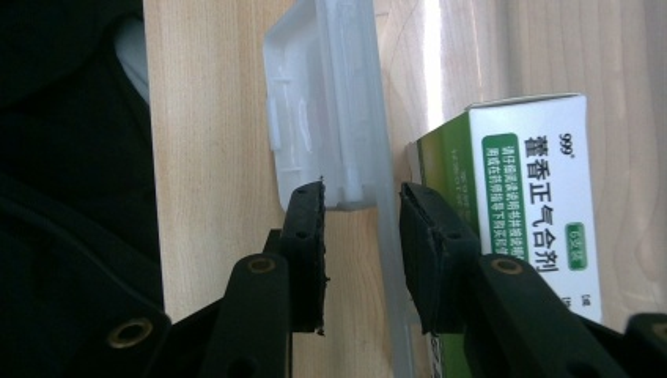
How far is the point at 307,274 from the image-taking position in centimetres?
7.4

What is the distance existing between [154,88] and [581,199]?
7.81 inches

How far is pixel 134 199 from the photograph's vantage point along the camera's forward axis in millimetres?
241

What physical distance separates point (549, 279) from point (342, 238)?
0.110 metres

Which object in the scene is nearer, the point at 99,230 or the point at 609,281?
the point at 609,281

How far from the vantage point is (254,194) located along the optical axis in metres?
0.185

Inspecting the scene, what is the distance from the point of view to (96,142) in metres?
0.246

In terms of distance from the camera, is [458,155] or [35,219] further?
[35,219]

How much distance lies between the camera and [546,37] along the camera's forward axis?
6.81 inches

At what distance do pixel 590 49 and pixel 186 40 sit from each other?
21.1 cm

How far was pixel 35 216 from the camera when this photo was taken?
230 millimetres

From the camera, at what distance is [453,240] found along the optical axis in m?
0.069

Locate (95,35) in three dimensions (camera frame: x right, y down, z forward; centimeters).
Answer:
(-17.6, -11.4, 25.2)

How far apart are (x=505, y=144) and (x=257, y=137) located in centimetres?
13.1

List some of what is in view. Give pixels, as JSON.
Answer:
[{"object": "latch", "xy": [274, 125]}]

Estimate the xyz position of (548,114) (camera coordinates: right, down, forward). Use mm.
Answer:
(52, -18, 82)

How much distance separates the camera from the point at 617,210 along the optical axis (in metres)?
0.172

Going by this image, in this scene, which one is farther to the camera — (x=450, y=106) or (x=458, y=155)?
(x=450, y=106)
